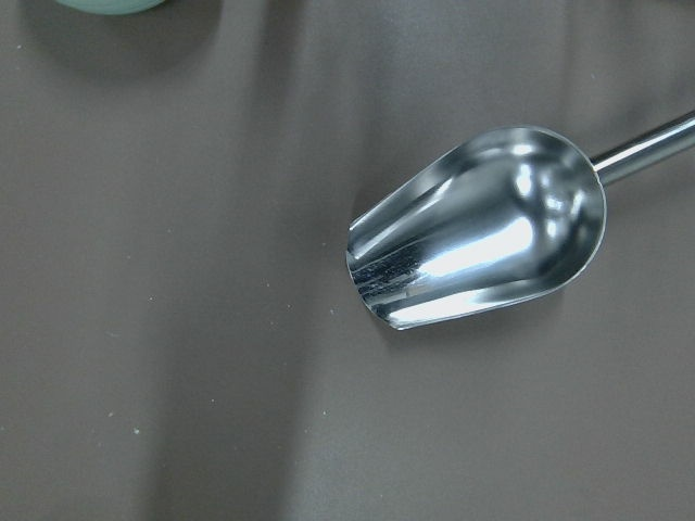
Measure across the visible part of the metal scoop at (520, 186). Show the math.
True span ≈ 9.6 cm
Endpoints: (506, 128), (547, 292)
Span in pixels = √((547 - 506)² + (292 - 128)²) = 169 px
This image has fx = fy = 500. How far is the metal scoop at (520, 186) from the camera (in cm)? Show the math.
Distance from the camera = focal length · true span / span in pixels = 500 · 9.6 / 169 = 28.4 cm
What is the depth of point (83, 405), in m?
0.317
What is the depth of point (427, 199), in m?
0.301
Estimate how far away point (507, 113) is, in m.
0.324
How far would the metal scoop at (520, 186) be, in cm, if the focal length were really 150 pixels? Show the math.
Distance from the camera = focal length · true span / span in pixels = 150 · 9.6 / 169 = 8.5 cm
